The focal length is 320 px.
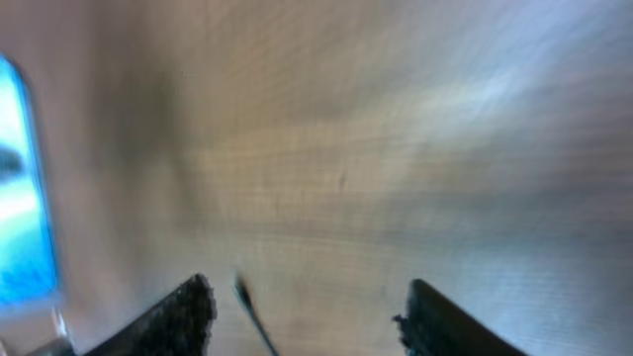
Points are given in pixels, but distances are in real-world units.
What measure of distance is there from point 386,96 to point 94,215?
512 mm

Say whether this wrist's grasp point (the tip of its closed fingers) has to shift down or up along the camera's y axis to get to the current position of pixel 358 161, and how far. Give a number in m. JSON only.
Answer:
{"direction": "up", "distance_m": 0.044}

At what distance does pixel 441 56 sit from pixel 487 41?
2.1 centimetres

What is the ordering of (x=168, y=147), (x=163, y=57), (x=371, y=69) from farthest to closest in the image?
(x=168, y=147) > (x=163, y=57) > (x=371, y=69)

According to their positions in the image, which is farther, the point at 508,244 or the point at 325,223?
the point at 325,223

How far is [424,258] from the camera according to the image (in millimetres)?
192

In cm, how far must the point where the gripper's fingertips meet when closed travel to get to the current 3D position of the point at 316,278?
16.1

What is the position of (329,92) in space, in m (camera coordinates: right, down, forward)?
(0.010, -0.054, 0.205)

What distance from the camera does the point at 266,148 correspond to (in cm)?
24.9

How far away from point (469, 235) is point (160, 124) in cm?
30.0

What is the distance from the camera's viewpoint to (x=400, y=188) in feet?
0.629

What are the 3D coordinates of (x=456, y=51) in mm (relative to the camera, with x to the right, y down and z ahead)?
(71, -62, 158)

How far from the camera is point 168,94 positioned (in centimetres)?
31.0

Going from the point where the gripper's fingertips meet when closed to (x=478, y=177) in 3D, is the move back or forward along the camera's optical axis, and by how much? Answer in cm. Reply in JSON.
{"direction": "forward", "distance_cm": 7.0}

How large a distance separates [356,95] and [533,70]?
0.089 metres

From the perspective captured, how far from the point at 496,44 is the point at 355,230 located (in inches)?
5.24

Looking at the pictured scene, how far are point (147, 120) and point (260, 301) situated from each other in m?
0.223

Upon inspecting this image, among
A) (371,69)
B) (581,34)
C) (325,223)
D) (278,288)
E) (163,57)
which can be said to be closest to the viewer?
(581,34)

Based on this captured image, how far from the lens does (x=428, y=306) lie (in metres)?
0.079

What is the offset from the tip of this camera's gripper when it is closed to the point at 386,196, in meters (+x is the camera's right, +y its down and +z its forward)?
(0.045, -0.023, 0.103)

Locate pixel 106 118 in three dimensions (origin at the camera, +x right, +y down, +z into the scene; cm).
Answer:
(-26.1, -7.3, 40.0)

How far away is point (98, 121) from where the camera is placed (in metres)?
0.416

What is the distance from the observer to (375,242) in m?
0.211

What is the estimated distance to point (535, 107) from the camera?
0.473ft

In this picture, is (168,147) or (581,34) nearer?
(581,34)

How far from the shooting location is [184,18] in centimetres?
27.1
